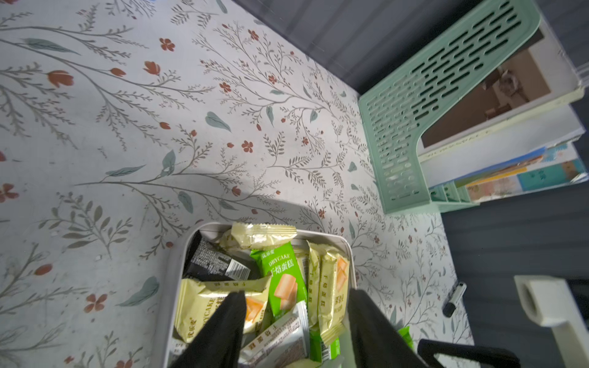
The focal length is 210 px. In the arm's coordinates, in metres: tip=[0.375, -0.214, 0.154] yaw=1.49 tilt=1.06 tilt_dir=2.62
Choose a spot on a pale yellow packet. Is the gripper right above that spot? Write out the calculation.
Pale yellow packet: at (204, 303)
Spot straight below the gripper: (219, 295)
Offset right in the picture ≈ -0.011 m
Offset up in the picture ≈ -0.005 m
Picture right, in the arm's axes = (cos(yaw), sin(yaw)) = (cos(1.49), sin(1.49)) = (0.081, 0.997)
Picture up, in the arm's axes = (-sin(yaw), cos(yaw)) = (-0.997, 0.081)
Move = offset right × picture right + offset up × picture up = -0.011 × (0.081, 0.997) + (-0.005) × (-0.997, 0.081) = (0.004, -0.011) m
Goal = tip + move = (0.375, -0.214) + (0.004, -0.011) = (0.379, -0.225) m
Distance to move = √(0.004² + (-0.011)²) = 0.012 m
Lined up (within 0.02 m)? 0.012 < 0.02, so yes
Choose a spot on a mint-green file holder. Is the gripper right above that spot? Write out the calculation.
Mint-green file holder: at (395, 127)
Spot straight below the gripper: (219, 295)
Offset right in the picture ≈ 0.298 m
Offset up in the picture ≈ 0.276 m
Picture right, in the arm's axes = (cos(yaw), sin(yaw)) = (cos(1.49), sin(1.49)) = (0.081, 0.997)
Picture up, in the arm's axes = (-sin(yaw), cos(yaw)) = (-0.997, 0.081)
Move = offset right × picture right + offset up × picture up = 0.298 × (0.081, 0.997) + 0.276 × (-0.997, 0.081) = (-0.251, 0.319) m
Goal = tip + move = (0.375, -0.214) + (-0.251, 0.319) = (0.124, 0.105) m
Distance to move = √((-0.251)² + 0.319²) = 0.406 m
Lined up (within 0.02 m)? 0.406 ≥ 0.02, so no
